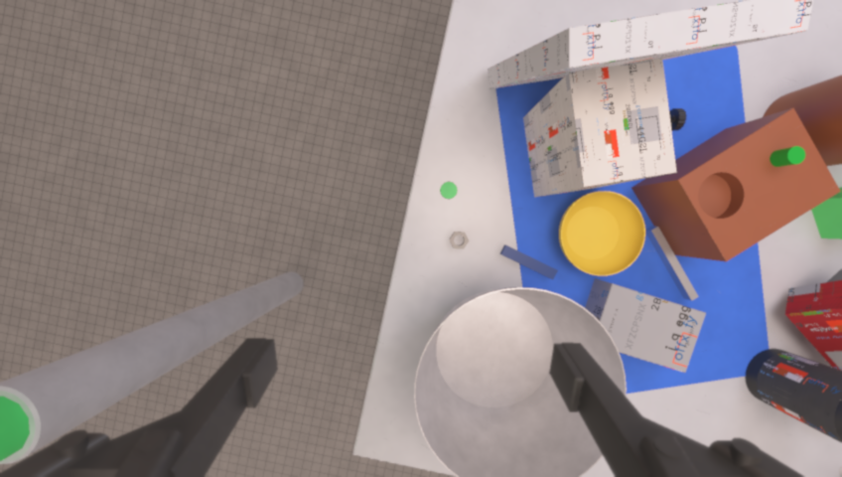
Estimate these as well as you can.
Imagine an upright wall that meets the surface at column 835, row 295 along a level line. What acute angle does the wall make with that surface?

0 deg

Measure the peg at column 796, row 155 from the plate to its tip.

1.7 cm

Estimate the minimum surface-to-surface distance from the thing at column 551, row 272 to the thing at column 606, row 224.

1.7 cm

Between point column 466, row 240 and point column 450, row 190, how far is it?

6.1 cm

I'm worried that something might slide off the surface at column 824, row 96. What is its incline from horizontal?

89 deg

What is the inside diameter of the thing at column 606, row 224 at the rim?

8.9 cm

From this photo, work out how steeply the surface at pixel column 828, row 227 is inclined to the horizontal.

90 deg

